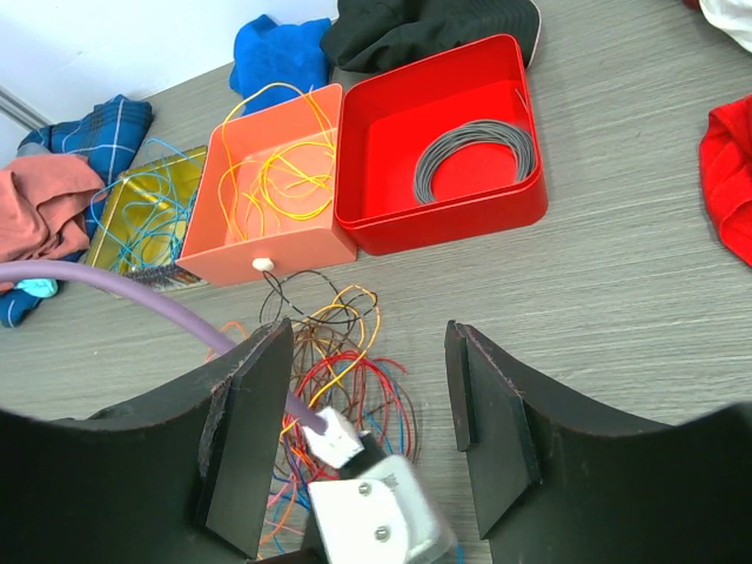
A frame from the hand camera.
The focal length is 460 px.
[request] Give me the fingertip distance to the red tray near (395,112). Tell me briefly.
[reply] 43.2 centimeters in a straight line.
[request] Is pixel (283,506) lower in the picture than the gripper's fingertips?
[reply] Yes.
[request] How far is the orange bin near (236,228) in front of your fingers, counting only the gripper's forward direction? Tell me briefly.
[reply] About 32.3 centimeters.
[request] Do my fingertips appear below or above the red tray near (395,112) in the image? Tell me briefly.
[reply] In the image, the fingertips are below the red tray near (395,112).
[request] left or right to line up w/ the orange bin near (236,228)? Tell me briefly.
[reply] Should be left.
